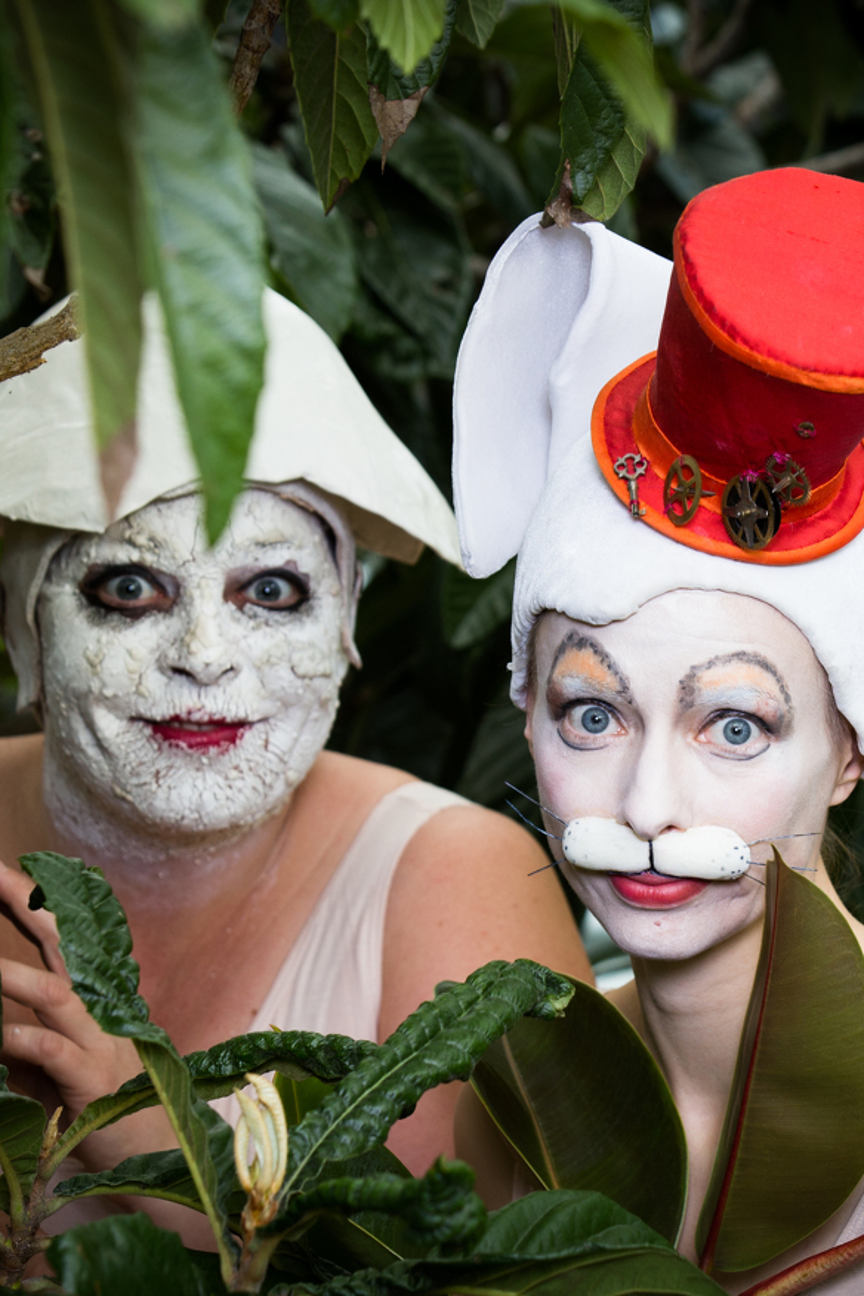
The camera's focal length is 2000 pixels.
- distance from camera to the green leaf @ (x=203, y=250)?
- roughly 80.0 cm
- distance from camera to pixel (x=198, y=218)?
- roughly 80.0 cm
- distance from camera to pixel (x=164, y=77)?
- roughly 79.9 cm
- distance from camera to pixel (x=191, y=366)?
- roughly 79.8 cm
- distance from camera to pixel (x=102, y=104)?
- roughly 79.3 cm
